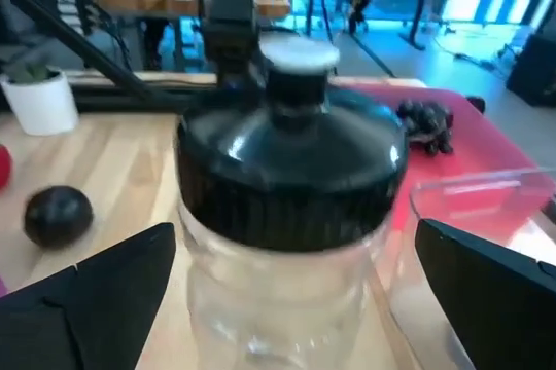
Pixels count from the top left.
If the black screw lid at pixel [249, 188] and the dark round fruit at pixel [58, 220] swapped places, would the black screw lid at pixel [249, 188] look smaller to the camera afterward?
yes
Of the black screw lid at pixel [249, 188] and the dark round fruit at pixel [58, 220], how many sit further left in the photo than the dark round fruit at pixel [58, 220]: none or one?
none
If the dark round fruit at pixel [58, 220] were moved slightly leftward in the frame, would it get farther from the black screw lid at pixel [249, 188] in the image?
yes
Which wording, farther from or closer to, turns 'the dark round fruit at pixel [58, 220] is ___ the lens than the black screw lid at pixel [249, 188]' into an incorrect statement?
closer to
